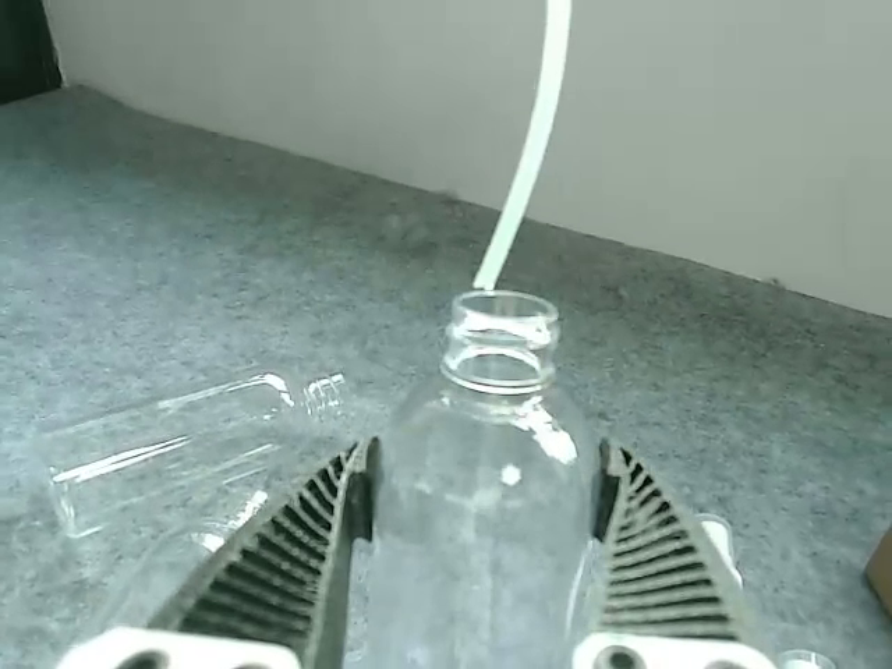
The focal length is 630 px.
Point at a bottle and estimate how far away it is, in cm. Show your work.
Pixel: (484, 477)
Opposite edges: (377, 475), (591, 489)
Apparent size = √((591 − 377)² + (489 − 475)²) = 214 px
Real size ≈ 3.9 cm
Depth = focal length × real size / apparent size = 630 × 3.9 / 214 = 11.5 cm
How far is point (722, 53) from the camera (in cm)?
36.6
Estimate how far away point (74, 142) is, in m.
0.531
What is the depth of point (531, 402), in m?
0.110
